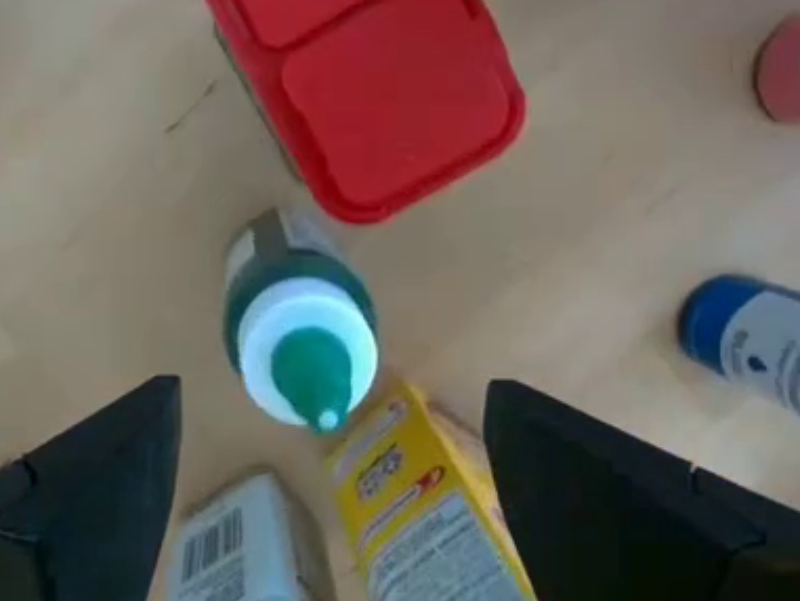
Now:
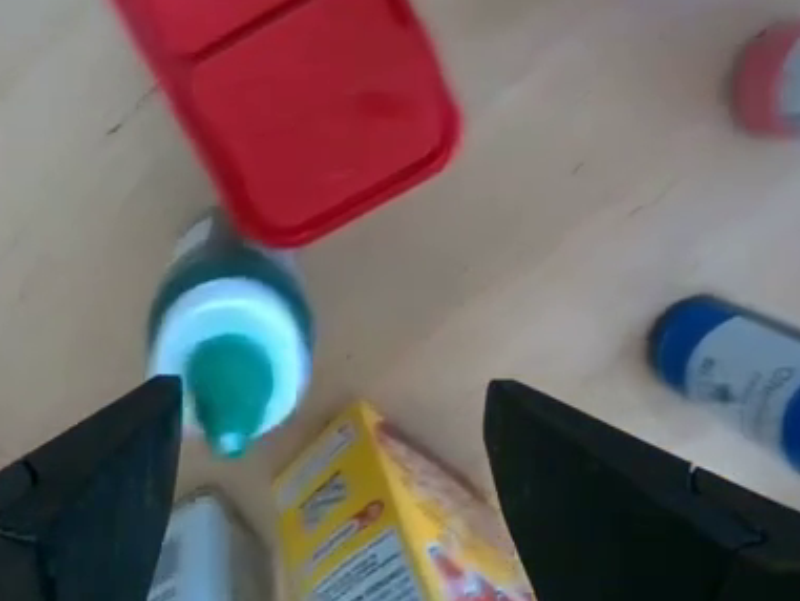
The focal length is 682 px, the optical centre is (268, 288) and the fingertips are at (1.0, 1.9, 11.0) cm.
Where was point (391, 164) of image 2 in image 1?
[460, 145]
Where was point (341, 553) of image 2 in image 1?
[406, 515]
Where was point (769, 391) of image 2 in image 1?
out of view
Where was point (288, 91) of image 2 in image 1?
[369, 79]
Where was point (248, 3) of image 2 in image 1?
out of view
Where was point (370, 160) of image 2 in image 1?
[443, 142]
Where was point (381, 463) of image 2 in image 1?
[436, 433]
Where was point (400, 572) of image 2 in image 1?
[469, 526]
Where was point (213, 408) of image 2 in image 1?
[307, 390]
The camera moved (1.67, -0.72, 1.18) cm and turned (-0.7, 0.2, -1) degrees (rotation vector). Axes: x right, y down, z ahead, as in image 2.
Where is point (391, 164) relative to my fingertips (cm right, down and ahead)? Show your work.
Same point in image 1: (460, 145)
Lens distortion: small
With the camera's turn undone = (460, 145) rotated by (0.7, -0.2, 1) degrees = (460, 140)
Shift in x = 460 - 391 = 69 px
Pixels from centre = 460 - 268 = 192 px
Depth = (focal length * move right - pixels from centre * move ahead) / shift = (682 * 1.67 - 192 * 1.18) / 69 = (1138.94 - 226.56) / 69 = 912.38 / 69 = 13.2 cm
Right of the camera = (x - centre x) * depth / focal length = (391 - 268) * 13.2 / 682 = 2.4 cm
Down from the camera = (y - centre y) * depth / focal length = (164 - 288) * 13.2 / 682 = -2.4 cm
From the fingertips = (right, down, depth) - fingertips = (2.4, -2.4, 13.2) - (1.0, 1.9, 11.0) = (1.4, -4.3, 2.2) cm
Is that point where the fingertips would close? no
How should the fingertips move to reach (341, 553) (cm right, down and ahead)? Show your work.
Same point in image 1: (406, 515)
Lens distortion: small
With the camera's turn undone = (406, 515) rotated by (0.7, -0.2, 1) degrees = (399, 508)
Shift in x = 399 - 341 = 58 px
Pixels from centre = 399 - 268 = 131 px
Depth = (focal length * move right - pixels from centre * move ahead) / shift = (682 * 1.67 - 131 * 1.18) / 58 = (1138.94 - 154.58) / 58 = 984.36 / 58 = 17.0 cm
Right of the camera = (x - centre x) * depth / focal length = (341 - 268) * 17.0 / 682 = 1.8 cm
Down from the camera = (y - centre y) * depth / focal length = (553 - 288) * 17.0 / 682 = 6.6 cm
From the fingertips = (right, down, depth) - fingertips = (1.8, 6.6, 17.0) - (1.0, 1.9, 11.0) = (0.8, 4.7, 6.0) cm
Is that point where the fingertips would close? no
